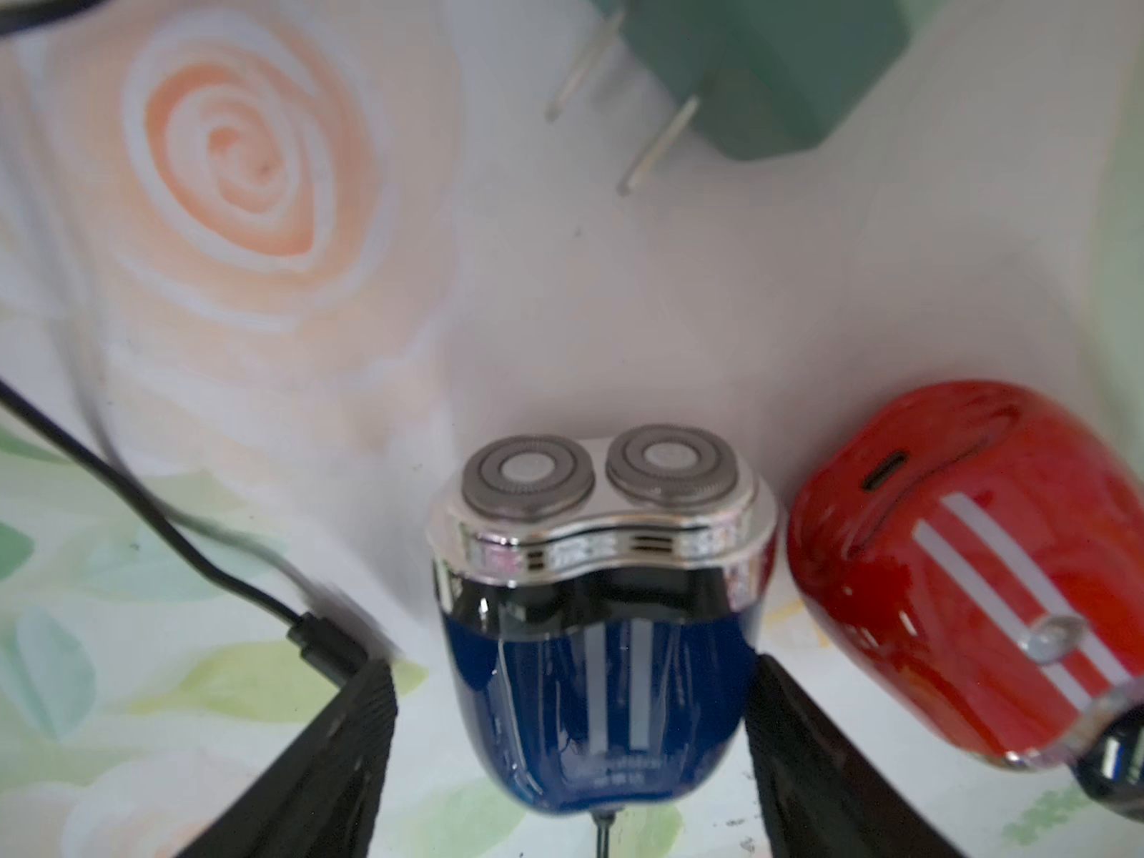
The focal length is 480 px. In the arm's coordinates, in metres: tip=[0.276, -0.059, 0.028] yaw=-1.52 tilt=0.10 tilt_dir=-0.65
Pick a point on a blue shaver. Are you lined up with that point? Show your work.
Blue shaver: pixel (605, 546)
Where the gripper would land: (575, 687)
Error right in the picture ≈ 0.004 m
Error up in the picture ≈ 0.041 m
Picture right, in the arm's axes = (cos(yaw), sin(yaw)) = (cos(-1.52), sin(-1.52)) = (0.051, -0.999)
Picture up, in the arm's axes = (-sin(yaw), cos(yaw)) = (0.999, 0.051)
Move = error right × picture right + error up × picture up = 0.004 × (0.051, -0.999) + 0.041 × (0.999, 0.051) = (0.041, -0.002) m
New position = tip + move = (0.276, -0.059) + (0.041, -0.002) = (0.317, -0.061) m
Length of the move = √(0.041² + (-0.002)²) = 0.041 m
Lined up (within 0.02 m)? 0.041 ≥ 0.02, so no
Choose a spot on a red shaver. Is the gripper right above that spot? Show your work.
Red shaver: pixel (997, 573)
Where the gripper would land: (575, 687)
Error right in the picture ≈ 0.069 m
Error up in the picture ≈ 0.031 m
Picture right, in the arm's axes = (cos(yaw), sin(yaw)) = (cos(-1.52), sin(-1.52)) = (0.051, -0.999)
Picture up, in the arm's axes = (-sin(yaw), cos(yaw)) = (0.999, 0.051)
Move = error right × picture right + error up × picture up = 0.069 × (0.051, -0.999) + 0.031 × (0.999, 0.051) = (0.034, -0.067) m
New position = tip + move = (0.276, -0.059) + (0.034, -0.067) = (0.310, -0.126) m
Length of the move = √(0.034² + (-0.067)²) = 0.075 m
Lined up (within 0.02 m)? 0.075 ≥ 0.02, so no
